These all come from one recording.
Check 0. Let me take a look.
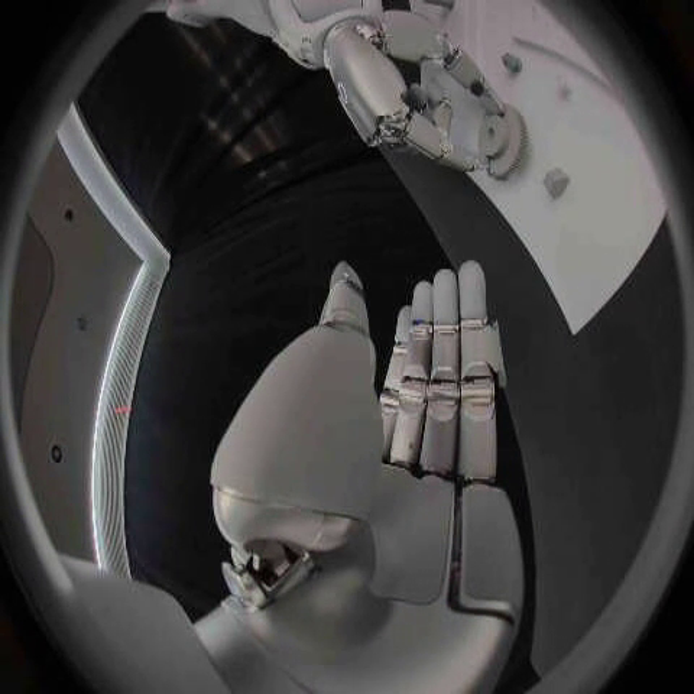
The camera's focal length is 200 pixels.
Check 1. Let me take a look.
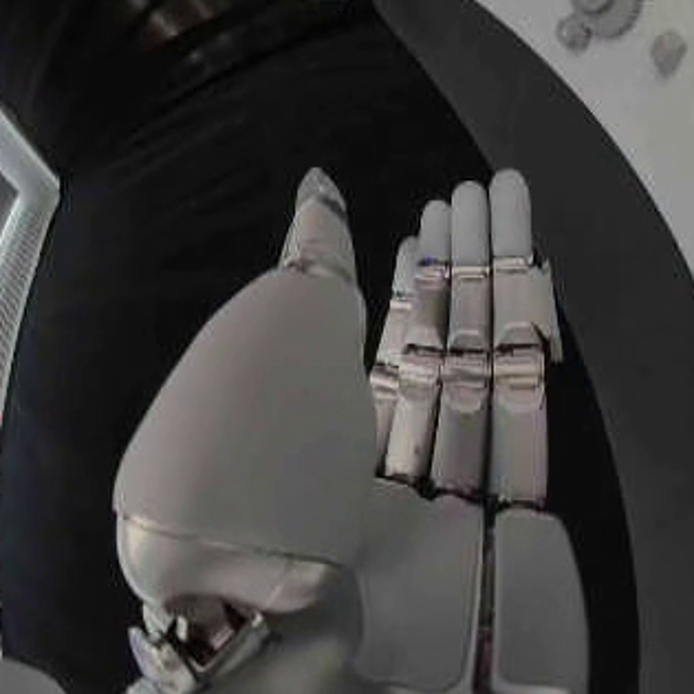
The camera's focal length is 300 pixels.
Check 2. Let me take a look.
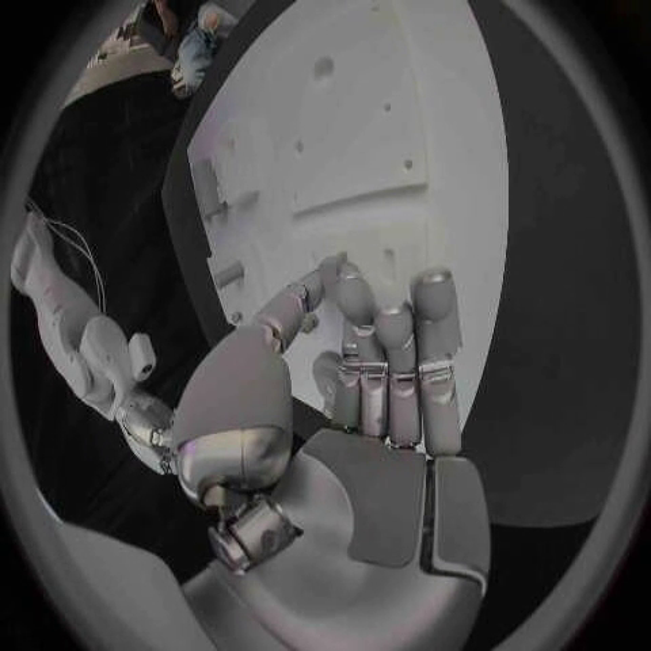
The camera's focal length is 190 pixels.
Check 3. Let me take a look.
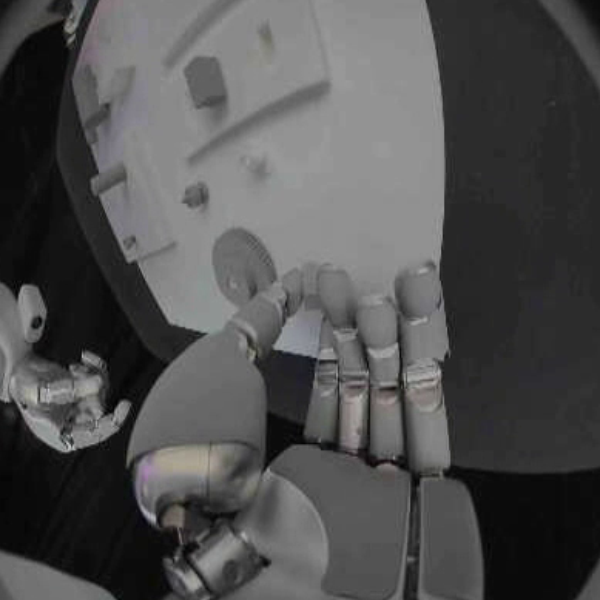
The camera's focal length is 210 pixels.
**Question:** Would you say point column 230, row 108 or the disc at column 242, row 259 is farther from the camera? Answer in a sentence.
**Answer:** The disc at column 242, row 259 is more distant.

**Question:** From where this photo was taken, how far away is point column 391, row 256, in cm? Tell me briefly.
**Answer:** Estimated at 12 cm.

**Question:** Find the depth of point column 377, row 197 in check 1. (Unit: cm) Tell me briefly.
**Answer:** 72 cm from the camera.

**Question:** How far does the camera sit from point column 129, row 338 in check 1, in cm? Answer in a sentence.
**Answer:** The camera is 66 cm from point column 129, row 338 in check 1.

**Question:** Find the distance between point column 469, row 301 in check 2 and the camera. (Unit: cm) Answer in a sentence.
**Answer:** The camera is 10 cm from point column 469, row 301 in check 2.

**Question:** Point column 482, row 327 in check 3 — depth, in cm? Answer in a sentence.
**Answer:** It's roughly 12 cm from the lens.

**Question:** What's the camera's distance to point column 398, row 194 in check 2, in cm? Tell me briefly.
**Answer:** Roughly 10 cm.

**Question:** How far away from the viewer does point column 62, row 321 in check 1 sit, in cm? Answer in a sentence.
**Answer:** I'd say 71 cm.

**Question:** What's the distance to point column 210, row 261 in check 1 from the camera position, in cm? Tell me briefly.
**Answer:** Looks like 70 cm.

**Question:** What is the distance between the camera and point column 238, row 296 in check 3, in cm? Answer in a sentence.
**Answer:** That's 16 cm.

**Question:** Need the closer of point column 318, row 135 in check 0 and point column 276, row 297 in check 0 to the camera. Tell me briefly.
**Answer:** Closer: point column 276, row 297 in check 0

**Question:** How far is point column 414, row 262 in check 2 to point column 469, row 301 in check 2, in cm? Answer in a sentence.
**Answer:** It comes to 5 cm.

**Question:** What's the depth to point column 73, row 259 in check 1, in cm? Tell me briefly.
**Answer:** Looks like 78 cm.

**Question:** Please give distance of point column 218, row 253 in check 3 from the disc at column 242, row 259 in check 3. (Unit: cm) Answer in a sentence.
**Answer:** It comes to 3 cm.

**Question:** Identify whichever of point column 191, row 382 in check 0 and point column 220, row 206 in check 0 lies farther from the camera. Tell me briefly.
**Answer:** Probably point column 220, row 206 in check 0.

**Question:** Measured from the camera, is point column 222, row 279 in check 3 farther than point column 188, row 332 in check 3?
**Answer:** no

